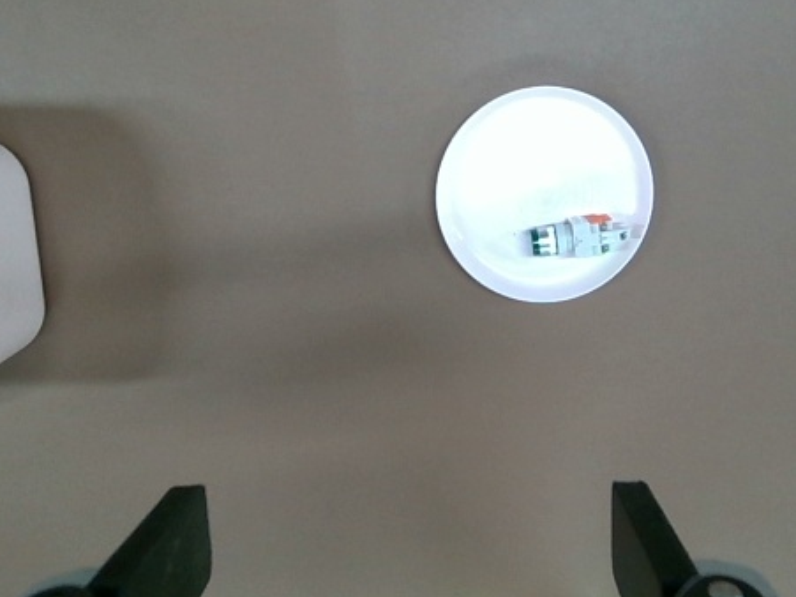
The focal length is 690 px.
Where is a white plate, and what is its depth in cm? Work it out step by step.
Position in the image: (496, 184)
Opposite edges: (435, 195), (653, 195)
Span in the image = 653 − 435 = 218 px
True span ≈ 18.8 cm
Distance = focal length × true span ÷ span in the image = 690 × 18.8 ÷ 218 = 59.5 cm
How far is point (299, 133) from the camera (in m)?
0.593
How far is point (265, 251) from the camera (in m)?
0.613
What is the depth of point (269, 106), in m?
0.590
